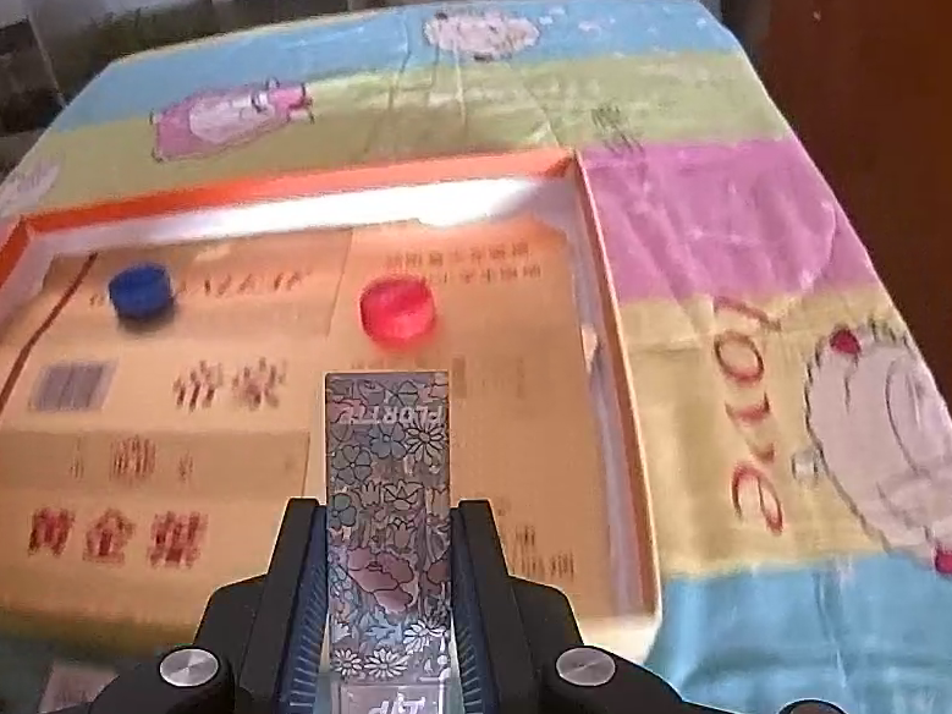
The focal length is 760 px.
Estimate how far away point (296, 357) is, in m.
0.305
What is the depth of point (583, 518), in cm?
23.7
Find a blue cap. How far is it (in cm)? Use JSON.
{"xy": [141, 294], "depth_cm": 33.9}
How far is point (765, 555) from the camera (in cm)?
21.6
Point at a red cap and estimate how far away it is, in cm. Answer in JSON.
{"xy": [397, 309], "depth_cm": 30.1}
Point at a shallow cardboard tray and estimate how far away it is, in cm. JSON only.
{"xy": [623, 468], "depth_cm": 23.4}
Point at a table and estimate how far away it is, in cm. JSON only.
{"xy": [813, 248], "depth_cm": 31.8}
